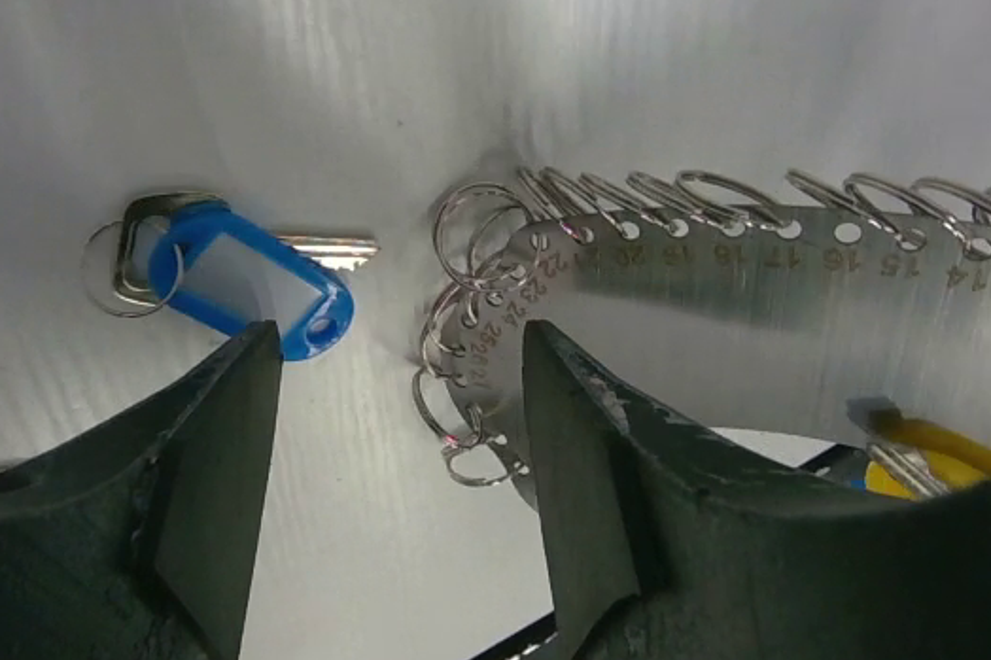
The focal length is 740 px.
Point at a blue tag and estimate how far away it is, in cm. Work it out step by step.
Location: (243, 277)
Edges: (222, 331), (279, 242)
Apparent size = √((279 - 222)² + (331 - 242)²) = 106 px
True size ≈ 2.1 cm
Depth = focal length · true size / apparent size = 740 · 2.1 / 106 = 14.7 cm
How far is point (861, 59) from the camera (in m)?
0.203
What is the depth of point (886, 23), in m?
0.200
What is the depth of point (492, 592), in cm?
26.0
